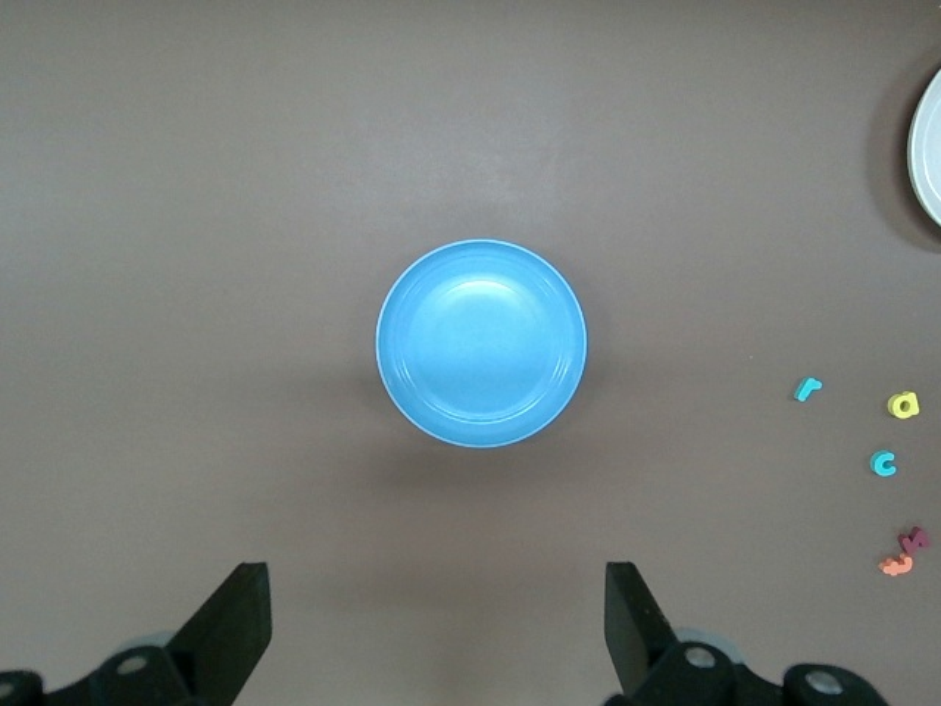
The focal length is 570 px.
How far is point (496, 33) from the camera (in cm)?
50.9
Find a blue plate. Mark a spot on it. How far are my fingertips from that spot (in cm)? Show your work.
Where the fingertips would meet: pixel (439, 574), depth: about 16.4 cm
Blue plate: pixel (481, 343), depth: about 55.4 cm
Forward = object depth - fingertip depth = 55.4 - 16.4 = 39.0 cm
Right of the fingertips: about 1.7 cm
Down from the fingertips: about -7.8 cm
Straight-line distance = sqrt(forward^2 + right^2 + down^2) = sqrt(39.0^2 + 1.7^2 + (-7.8)^2) = 39.8 cm
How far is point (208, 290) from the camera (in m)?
0.547
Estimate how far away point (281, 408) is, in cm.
56.8
